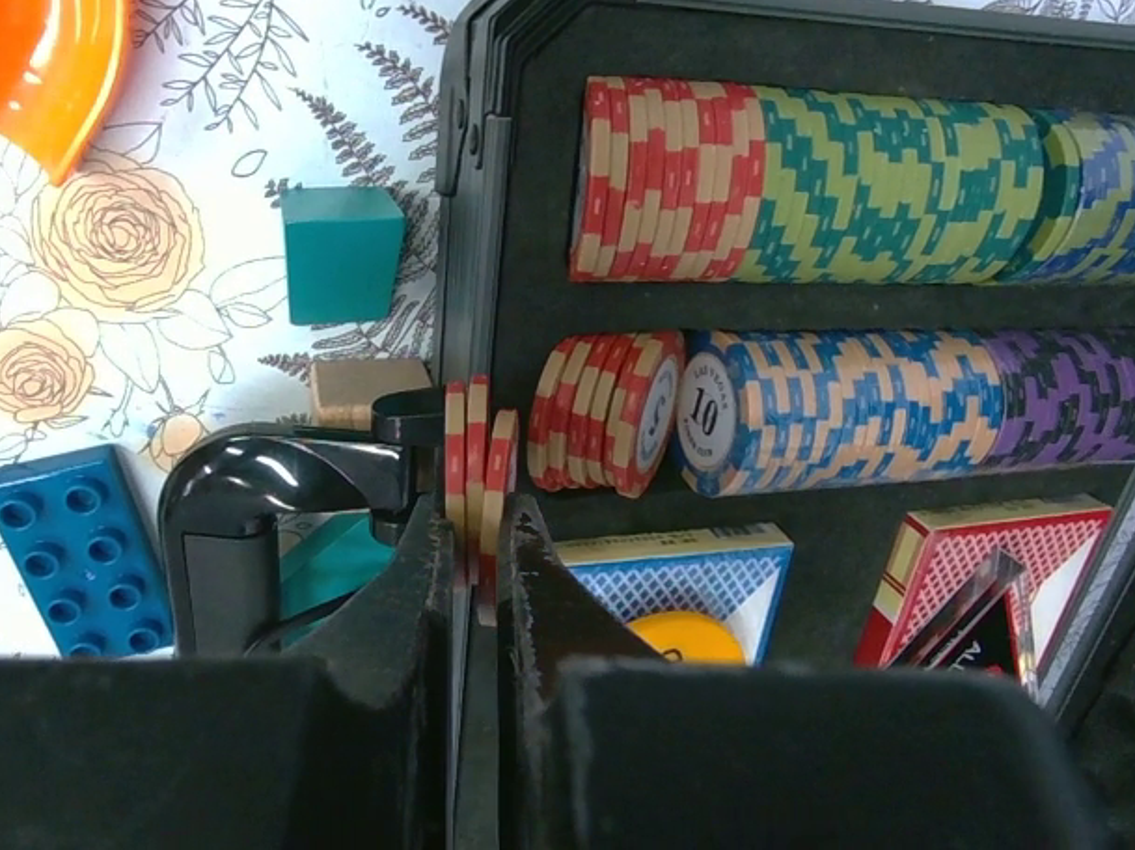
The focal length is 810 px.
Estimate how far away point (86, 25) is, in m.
0.157
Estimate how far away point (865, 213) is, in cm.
15.6
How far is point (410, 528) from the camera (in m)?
0.121
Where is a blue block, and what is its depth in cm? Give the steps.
Location: (343, 224)
Endpoints: (285, 257), (399, 253)
Apparent span = sqrt((399 - 285)^2 + (257 - 253)^2) = 114 px
Actual span ≈ 2.5 cm
Distance = focal length * actual span / apparent span = 810 * 2.5 / 114 = 17.8 cm
